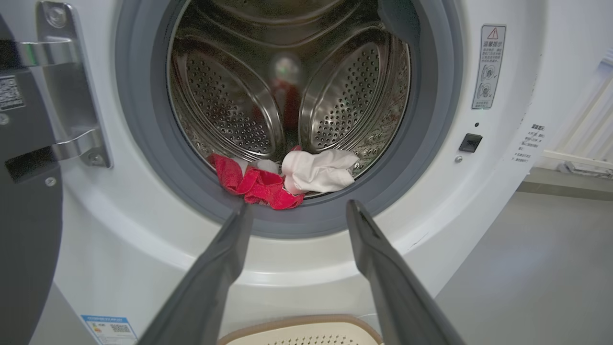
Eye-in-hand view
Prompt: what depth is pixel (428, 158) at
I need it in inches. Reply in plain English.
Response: 10.3 inches from the camera.

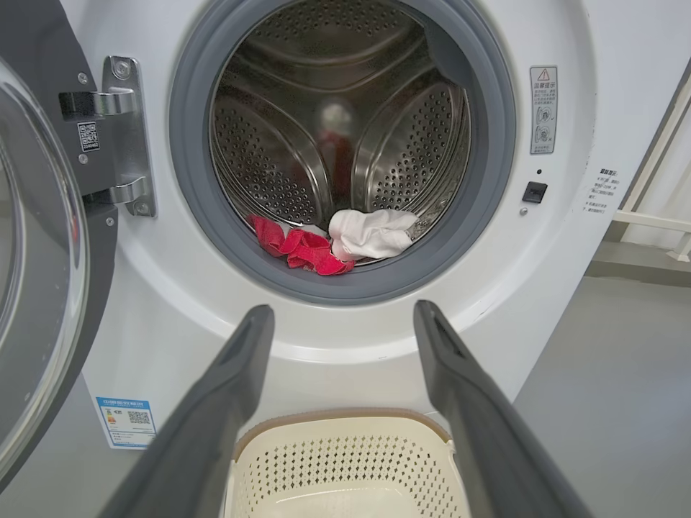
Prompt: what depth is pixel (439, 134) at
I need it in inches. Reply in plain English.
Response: 24.0 inches from the camera.

